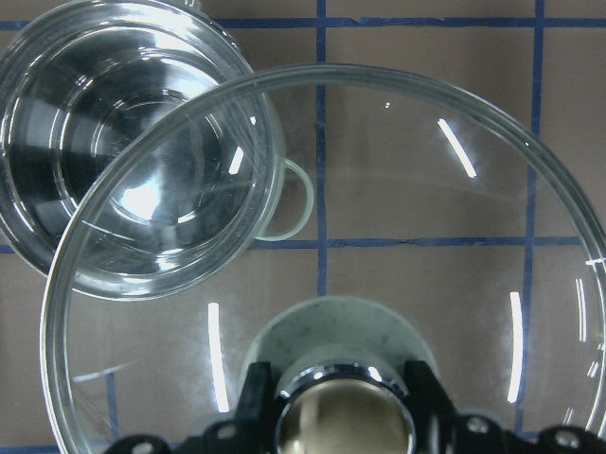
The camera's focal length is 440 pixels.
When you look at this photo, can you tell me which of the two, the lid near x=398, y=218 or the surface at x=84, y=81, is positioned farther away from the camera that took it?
The lid near x=398, y=218

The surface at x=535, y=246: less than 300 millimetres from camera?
No

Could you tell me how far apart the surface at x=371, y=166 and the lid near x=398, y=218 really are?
65 millimetres

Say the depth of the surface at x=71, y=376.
185 millimetres

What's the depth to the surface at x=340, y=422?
127 millimetres

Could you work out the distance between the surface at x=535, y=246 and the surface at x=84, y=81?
498 millimetres

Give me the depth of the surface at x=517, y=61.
475 millimetres

